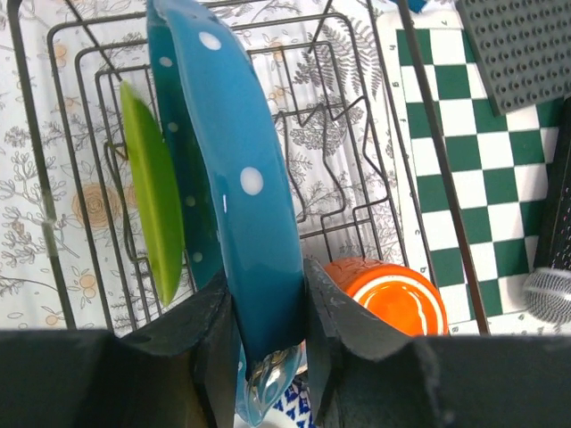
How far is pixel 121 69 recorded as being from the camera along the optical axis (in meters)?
0.338

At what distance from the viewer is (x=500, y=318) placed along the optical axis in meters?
0.387

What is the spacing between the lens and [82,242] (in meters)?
0.325

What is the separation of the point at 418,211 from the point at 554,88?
0.651 ft

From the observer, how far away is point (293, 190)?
14.13 inches

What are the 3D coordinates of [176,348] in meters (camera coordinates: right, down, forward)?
(-0.019, 0.023, 0.065)

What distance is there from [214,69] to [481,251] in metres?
0.358

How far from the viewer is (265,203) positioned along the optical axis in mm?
113

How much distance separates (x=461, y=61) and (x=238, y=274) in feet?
1.278

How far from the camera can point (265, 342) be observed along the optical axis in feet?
0.376

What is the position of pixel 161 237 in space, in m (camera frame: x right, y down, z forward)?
(-0.066, 0.013, 0.203)

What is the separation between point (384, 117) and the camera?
37.9cm

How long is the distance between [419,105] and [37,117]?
35.5 centimetres

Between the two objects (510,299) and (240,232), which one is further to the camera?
(510,299)

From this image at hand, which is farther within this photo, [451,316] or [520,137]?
[520,137]

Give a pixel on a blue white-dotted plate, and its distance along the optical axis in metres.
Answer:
(243, 178), 0.110 metres

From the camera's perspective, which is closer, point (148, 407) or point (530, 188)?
point (148, 407)

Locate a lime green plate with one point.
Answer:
[153,197]

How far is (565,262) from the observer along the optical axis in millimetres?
360
